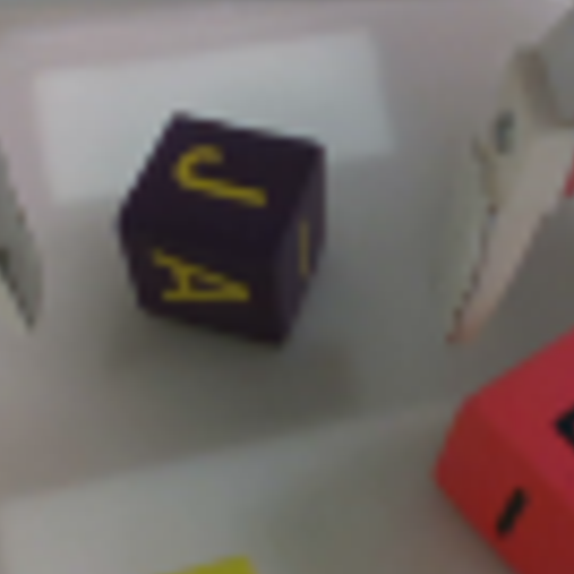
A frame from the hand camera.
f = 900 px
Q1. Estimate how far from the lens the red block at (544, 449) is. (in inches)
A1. Looks like 6.1 in.

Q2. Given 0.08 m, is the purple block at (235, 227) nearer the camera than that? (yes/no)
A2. no

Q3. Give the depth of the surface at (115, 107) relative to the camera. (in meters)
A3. Estimated at 0.248 m.

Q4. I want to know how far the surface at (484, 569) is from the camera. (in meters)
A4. About 0.178 m from the camera.

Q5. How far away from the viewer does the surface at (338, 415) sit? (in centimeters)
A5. Approximately 19.7 cm.

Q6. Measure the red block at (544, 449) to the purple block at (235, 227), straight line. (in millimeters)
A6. Best guess: 70 mm.

